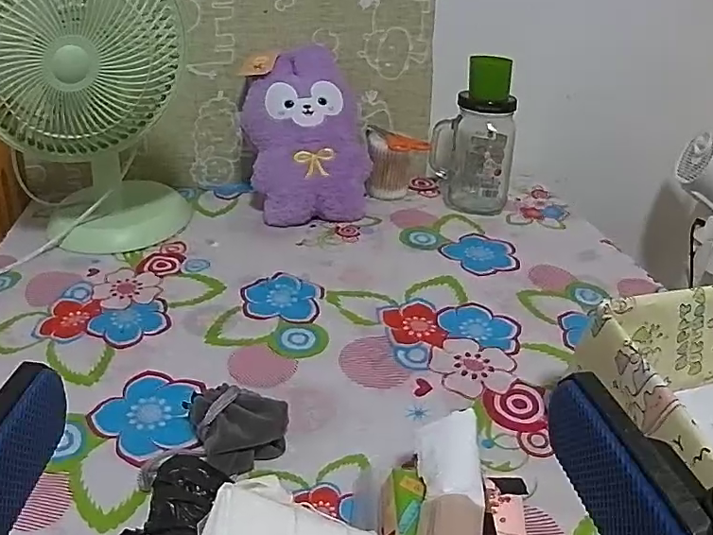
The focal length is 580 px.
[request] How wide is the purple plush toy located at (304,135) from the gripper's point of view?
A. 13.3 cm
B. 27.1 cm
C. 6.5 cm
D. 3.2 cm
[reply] A
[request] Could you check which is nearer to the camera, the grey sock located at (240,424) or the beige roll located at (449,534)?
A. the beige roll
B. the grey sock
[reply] A
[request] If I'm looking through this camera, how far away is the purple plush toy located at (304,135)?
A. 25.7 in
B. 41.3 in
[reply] A
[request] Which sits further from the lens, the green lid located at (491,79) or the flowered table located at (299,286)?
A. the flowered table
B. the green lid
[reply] B
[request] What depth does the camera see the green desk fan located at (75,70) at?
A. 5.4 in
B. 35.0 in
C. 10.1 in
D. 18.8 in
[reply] D
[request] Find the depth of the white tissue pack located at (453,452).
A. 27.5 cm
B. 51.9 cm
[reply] A
